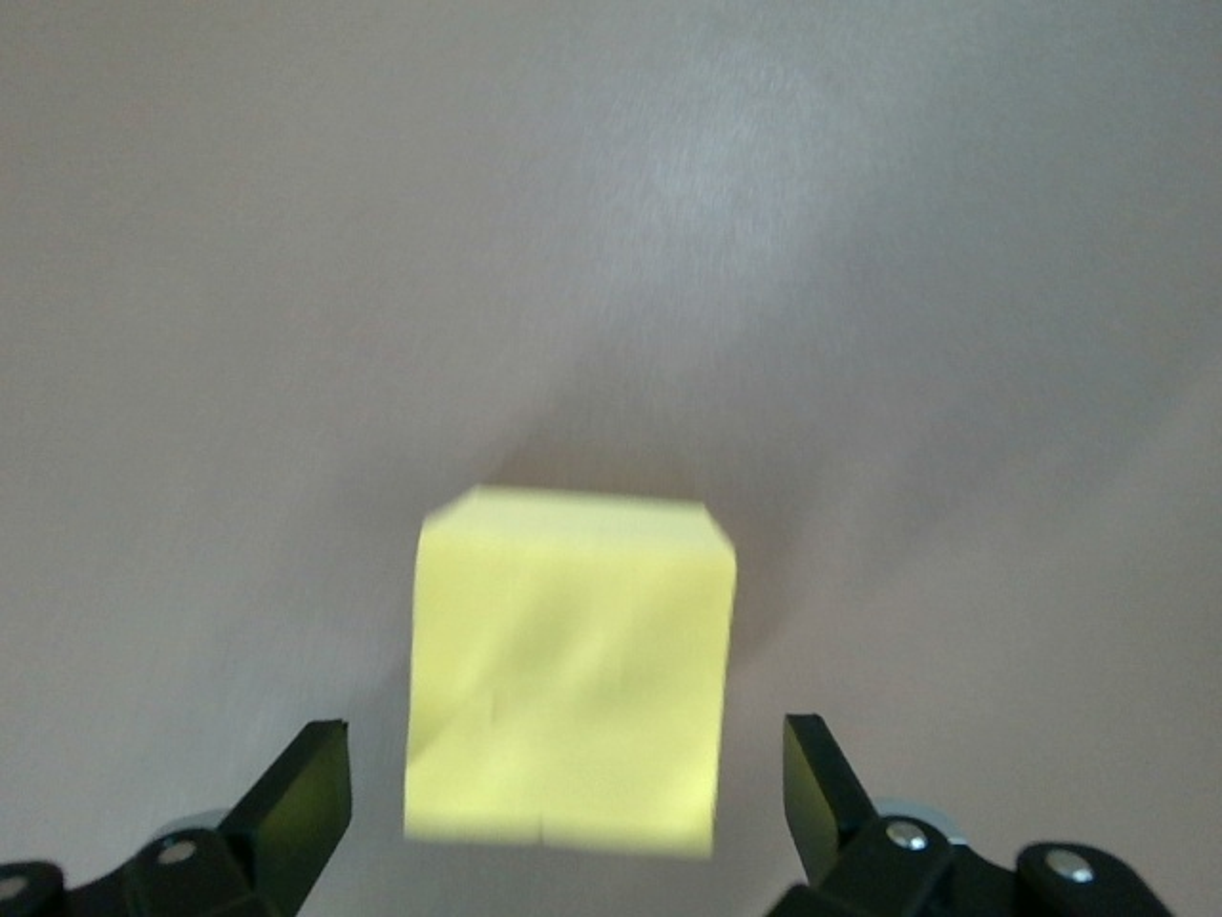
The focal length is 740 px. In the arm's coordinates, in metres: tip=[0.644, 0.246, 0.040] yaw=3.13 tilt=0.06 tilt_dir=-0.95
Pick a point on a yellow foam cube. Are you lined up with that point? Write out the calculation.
Yellow foam cube: pixel (569, 667)
Spot straight below the gripper: (566, 730)
Offset right in the image ≈ 0.003 m
Offset up in the image ≈ 0.021 m
Image right, in the arm's axes = (cos(yaw), sin(yaw)) = (cos(3.13), sin(3.13)) = (-1.000, 0.012)
Image up, in the arm's axes = (-sin(yaw), cos(yaw)) = (-0.012, -1.000)
Move = offset right × image right + offset up × image up = 0.003 × (-1.000, 0.012) + 0.021 × (-0.012, -1.000) = (-0.003, -0.021) m
Goal = tip + move = (0.644, 0.246) + (-0.003, -0.021) = (0.641, 0.225) m
Length of the move = √((-0.003)² + (-0.021)²) = 0.021 m
Lined up (within 0.02 m)? 0.021 ≥ 0.02, so no
